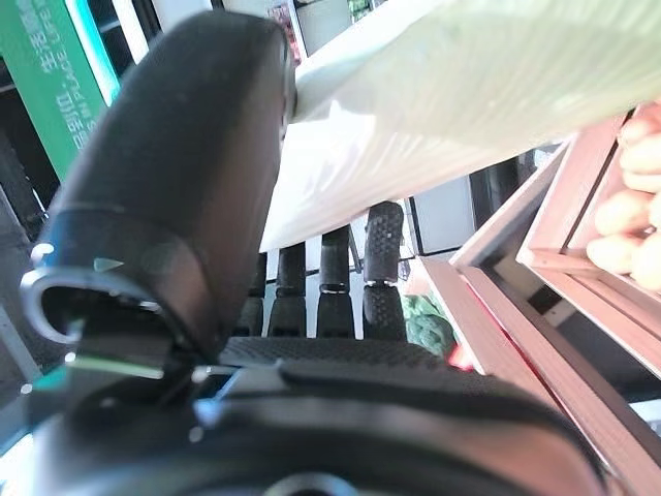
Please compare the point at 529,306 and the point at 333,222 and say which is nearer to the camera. the point at 333,222
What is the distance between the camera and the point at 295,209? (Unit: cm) approximately 13.8 centimetres
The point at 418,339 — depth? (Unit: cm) approximately 54.9 centimetres
